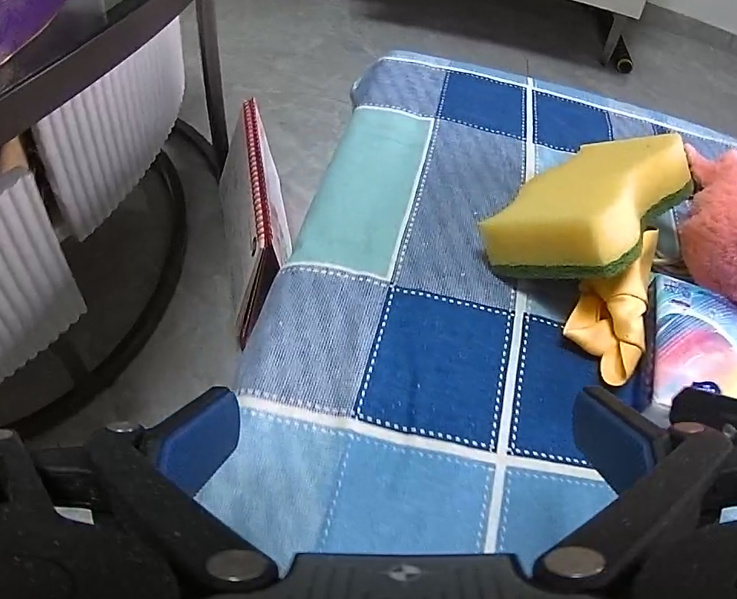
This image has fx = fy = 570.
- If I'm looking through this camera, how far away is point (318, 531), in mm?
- Around 198 mm
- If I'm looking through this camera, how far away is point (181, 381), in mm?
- Around 653 mm
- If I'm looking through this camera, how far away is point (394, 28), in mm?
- Around 1185 mm
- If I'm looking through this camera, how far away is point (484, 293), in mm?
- Around 271 mm
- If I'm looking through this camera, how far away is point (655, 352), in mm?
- Around 228 mm
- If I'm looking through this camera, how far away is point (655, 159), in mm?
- Around 250 mm
